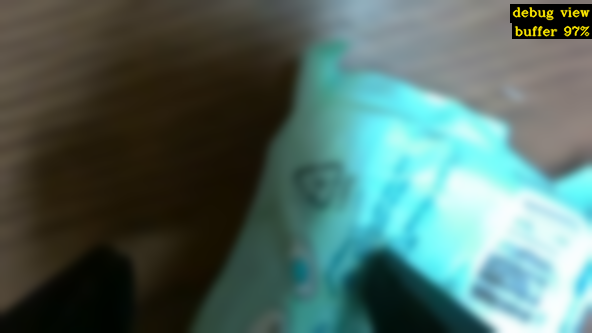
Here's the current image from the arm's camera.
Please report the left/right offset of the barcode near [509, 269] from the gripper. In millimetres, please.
right 53
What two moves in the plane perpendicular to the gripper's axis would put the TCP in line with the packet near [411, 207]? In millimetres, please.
right 33 and up 17
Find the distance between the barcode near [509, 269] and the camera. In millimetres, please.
88
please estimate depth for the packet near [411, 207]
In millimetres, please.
87
